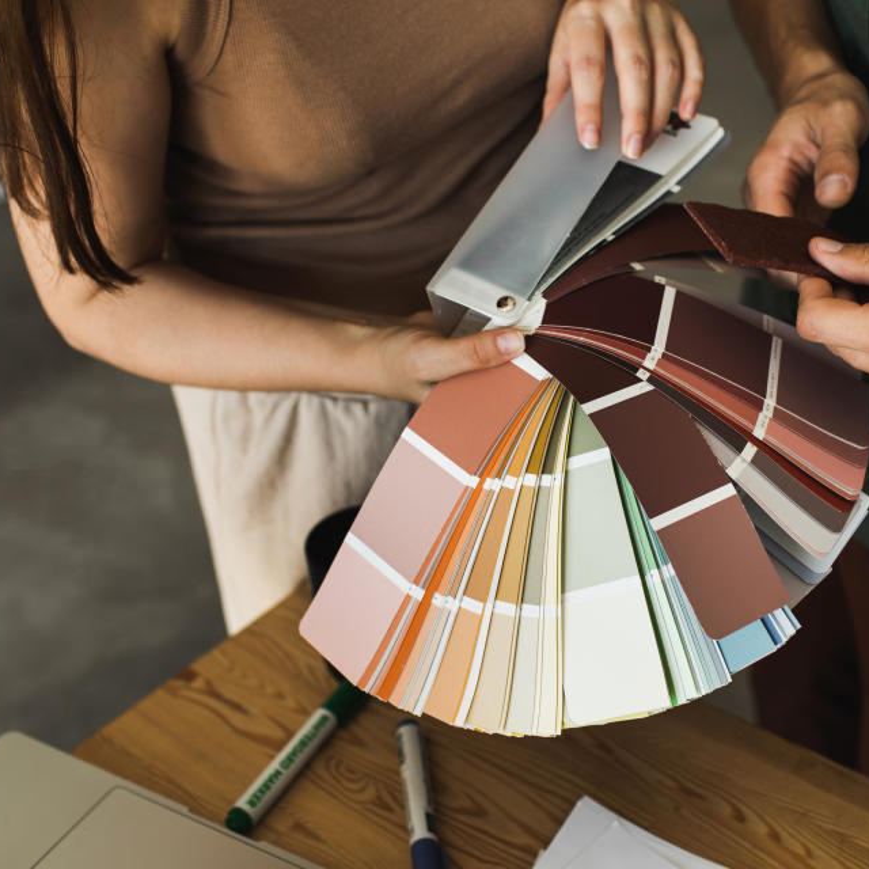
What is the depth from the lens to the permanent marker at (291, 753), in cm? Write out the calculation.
Opposite edges: (357, 689), (232, 831)
Actual size across the line of sight ≈ 15.4 cm
Apparent size = sqrt((357 - 232)^2 + (831 - 689)^2) = 189 px
Focal length ≈ 990 px
Distance from the camera = focal length * actual size / apparent size = 990 * 15.4 / 189 = 80.7 cm
